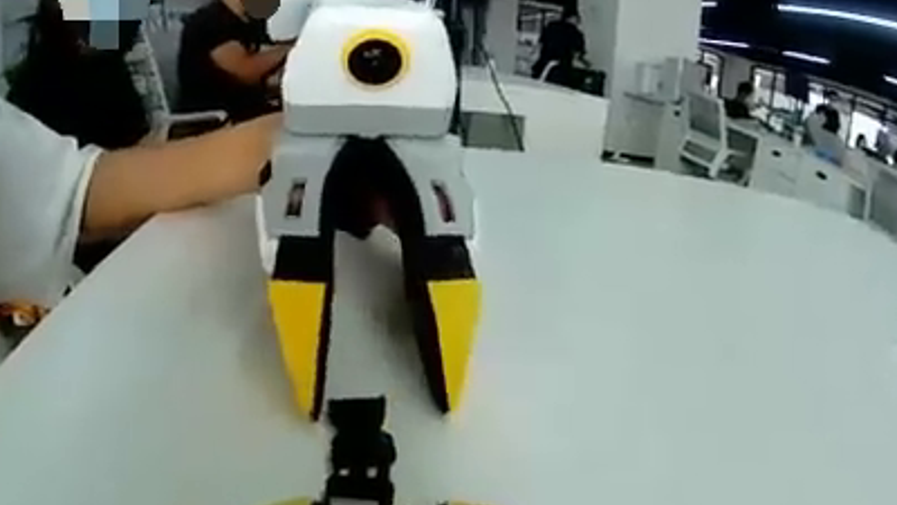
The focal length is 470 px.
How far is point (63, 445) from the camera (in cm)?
15.1
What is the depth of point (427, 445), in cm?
17.5
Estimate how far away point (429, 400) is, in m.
0.198
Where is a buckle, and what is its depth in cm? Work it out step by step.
Pixel: (359, 465)
Edges: (331, 457), (394, 462)
Apparent span = √((394 − 331)² + (462 − 457)²) = 63 px
True span ≈ 2.2 cm
Depth = focal length × true span / apparent span = 470 × 2.2 / 63 = 16.4 cm
